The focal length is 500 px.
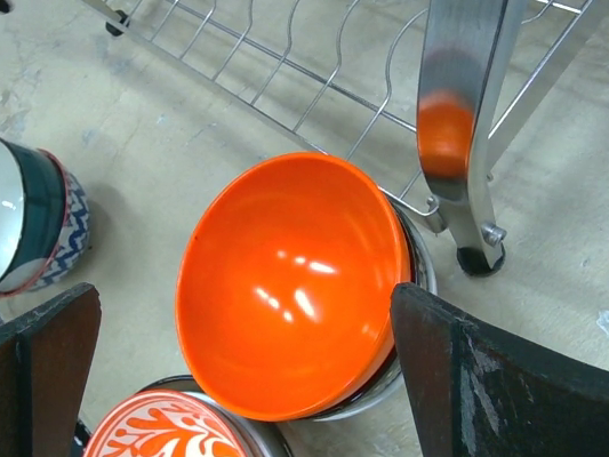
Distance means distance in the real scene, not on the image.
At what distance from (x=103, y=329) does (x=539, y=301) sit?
0.964 ft

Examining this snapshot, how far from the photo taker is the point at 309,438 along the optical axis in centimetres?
28.4

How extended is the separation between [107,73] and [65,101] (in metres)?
0.06

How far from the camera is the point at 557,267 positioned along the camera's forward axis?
0.26 meters

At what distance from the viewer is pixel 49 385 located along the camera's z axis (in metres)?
0.10

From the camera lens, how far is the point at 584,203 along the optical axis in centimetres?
26.3

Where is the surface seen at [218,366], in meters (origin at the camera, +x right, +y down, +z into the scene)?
(-0.038, 0.061, 0.216)

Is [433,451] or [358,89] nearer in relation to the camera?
[433,451]

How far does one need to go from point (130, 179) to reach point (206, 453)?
228 millimetres

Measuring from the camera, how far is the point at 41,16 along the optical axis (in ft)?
1.68

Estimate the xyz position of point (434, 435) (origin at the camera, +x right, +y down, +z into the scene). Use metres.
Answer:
(0.030, 0.049, 0.120)

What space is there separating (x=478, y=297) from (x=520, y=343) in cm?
17.6

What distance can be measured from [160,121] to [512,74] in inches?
10.07

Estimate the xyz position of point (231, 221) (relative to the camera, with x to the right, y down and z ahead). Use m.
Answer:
(-0.037, -0.004, 0.244)

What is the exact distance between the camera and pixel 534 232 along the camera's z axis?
0.882ft

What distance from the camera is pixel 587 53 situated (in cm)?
28.2

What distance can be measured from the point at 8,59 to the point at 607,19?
54.5 centimetres

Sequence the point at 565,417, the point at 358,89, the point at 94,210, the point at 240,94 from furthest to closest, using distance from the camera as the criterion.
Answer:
the point at 94,210, the point at 240,94, the point at 358,89, the point at 565,417

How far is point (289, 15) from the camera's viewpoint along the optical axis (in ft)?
1.22

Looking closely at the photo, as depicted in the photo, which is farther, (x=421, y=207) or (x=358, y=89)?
(x=358, y=89)

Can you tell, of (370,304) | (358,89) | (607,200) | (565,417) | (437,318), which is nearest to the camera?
(565,417)

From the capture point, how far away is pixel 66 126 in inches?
17.56

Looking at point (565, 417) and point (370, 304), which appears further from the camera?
point (370, 304)
